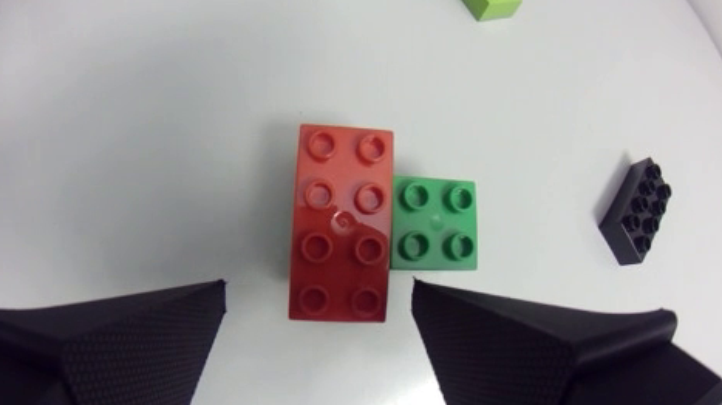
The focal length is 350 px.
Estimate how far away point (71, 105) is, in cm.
15.8
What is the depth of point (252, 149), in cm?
15.6
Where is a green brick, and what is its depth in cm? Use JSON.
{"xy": [438, 223], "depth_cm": 11.4}
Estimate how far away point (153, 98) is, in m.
0.160
